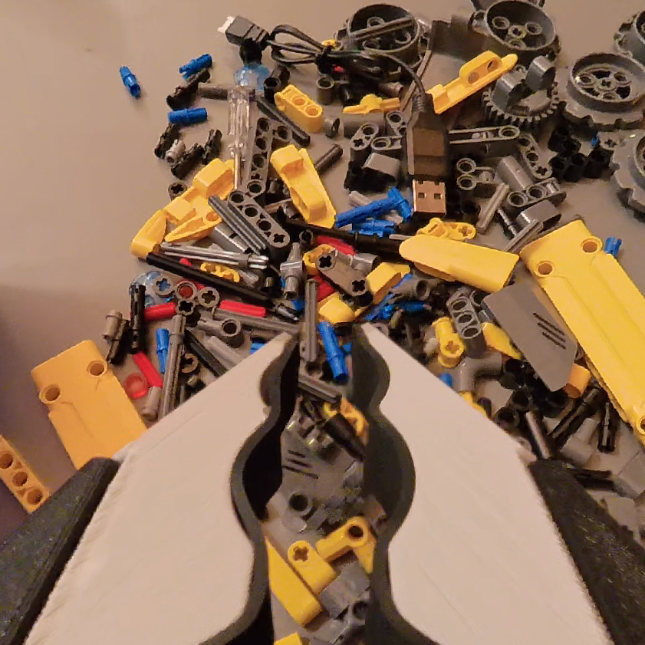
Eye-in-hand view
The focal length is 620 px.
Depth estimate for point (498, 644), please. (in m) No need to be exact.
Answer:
0.06
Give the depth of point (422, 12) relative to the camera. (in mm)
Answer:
305
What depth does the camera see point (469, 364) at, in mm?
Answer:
201
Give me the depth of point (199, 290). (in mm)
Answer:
224
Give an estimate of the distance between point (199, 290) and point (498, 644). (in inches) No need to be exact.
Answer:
7
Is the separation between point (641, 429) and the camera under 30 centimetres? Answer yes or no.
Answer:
Yes
